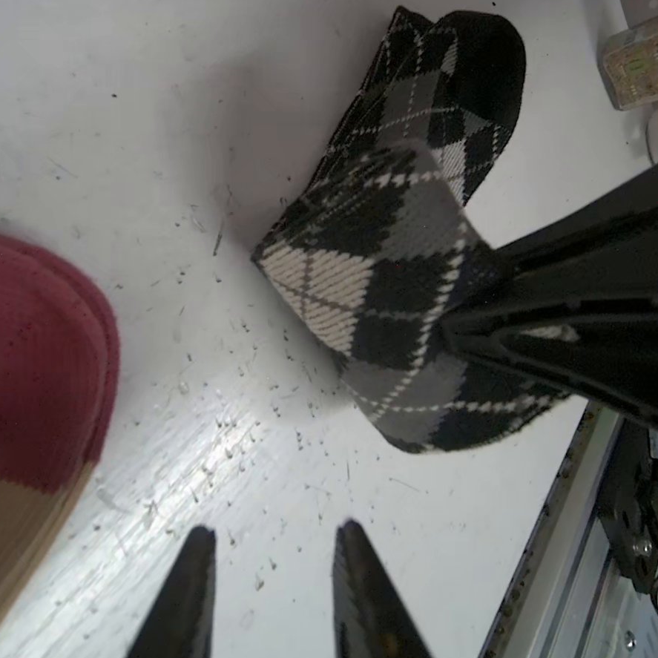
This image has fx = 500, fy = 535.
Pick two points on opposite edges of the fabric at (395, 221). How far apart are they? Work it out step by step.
Real size ≈ 15.0 cm
Edges: (376, 52), (423, 450)
Size in the image = sqrt((423 - 376)^2 + (450 - 52)^2) = 401 px
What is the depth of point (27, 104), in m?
0.132
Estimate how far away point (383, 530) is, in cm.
19.1
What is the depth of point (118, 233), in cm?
14.3
